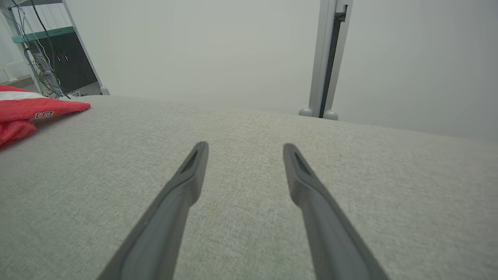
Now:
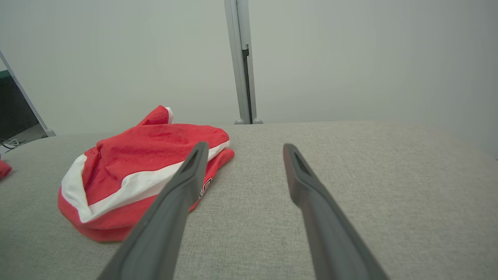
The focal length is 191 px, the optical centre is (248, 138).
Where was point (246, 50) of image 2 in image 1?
[341, 14]
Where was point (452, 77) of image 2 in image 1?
out of view
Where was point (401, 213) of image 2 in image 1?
out of view
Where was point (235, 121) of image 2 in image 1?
[301, 109]
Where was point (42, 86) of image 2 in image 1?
[101, 42]
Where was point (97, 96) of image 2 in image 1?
[151, 59]
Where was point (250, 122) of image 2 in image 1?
[320, 114]
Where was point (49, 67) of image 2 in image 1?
[108, 22]
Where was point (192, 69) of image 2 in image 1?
[261, 35]
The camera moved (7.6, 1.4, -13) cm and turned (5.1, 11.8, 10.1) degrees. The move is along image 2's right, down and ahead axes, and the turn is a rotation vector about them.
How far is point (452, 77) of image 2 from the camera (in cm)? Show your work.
Match in image 1: out of view, so can't triangulate
Depth ≈ 54.4 cm
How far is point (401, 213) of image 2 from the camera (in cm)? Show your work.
Match in image 1: out of view, so can't triangulate
Depth ≈ 19.3 cm
